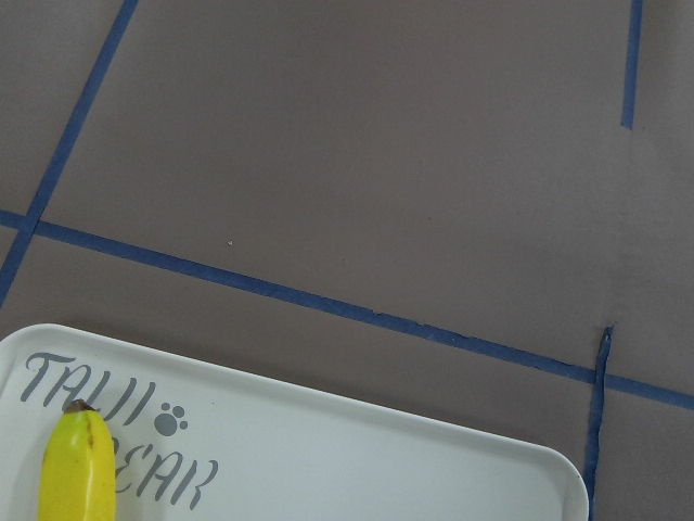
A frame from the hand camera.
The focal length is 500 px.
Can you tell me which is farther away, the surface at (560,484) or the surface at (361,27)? The surface at (361,27)
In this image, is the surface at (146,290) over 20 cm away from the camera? Yes
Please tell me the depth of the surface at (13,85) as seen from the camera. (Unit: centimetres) About 35.2 cm
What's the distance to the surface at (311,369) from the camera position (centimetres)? About 33.0 cm
